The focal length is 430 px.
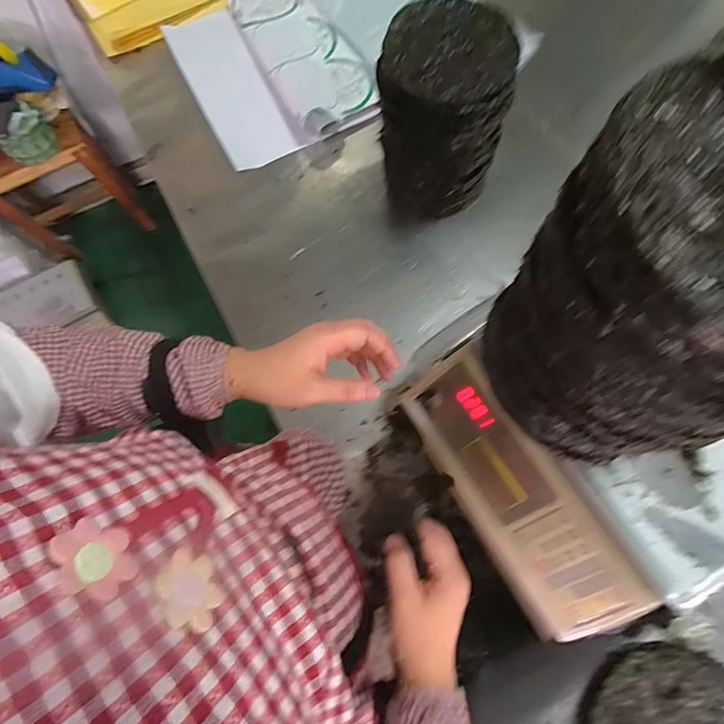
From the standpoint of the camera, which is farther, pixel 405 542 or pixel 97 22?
pixel 97 22

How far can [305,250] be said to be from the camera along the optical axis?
2.772 ft

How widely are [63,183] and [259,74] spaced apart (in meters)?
1.064

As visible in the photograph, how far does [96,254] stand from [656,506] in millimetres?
1920

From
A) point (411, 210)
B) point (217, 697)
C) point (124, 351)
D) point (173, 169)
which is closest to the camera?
point (217, 697)

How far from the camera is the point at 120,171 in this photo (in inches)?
64.13

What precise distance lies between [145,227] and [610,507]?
177.0cm

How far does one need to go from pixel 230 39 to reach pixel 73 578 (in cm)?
117.7

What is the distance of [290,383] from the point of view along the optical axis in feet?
1.224

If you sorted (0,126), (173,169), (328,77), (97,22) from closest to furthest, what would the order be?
(328,77)
(97,22)
(0,126)
(173,169)

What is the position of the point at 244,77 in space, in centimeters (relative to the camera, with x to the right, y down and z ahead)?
(-26.1, -64.2, 94.1)

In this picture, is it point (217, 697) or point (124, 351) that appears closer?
point (217, 697)

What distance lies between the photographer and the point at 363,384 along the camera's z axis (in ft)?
1.257

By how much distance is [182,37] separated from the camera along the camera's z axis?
40.38 inches

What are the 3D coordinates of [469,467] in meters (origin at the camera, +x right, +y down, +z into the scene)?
(0.131, 0.124, 0.512)

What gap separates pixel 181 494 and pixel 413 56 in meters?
0.662

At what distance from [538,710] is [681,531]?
0.884 feet

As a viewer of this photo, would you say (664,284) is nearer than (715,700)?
Yes

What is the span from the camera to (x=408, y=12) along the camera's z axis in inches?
24.66

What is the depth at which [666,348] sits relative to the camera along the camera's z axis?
0.678ft

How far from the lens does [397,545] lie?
400mm

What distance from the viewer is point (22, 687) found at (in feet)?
0.587

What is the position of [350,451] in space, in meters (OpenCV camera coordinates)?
(-0.017, 0.147, 0.720)
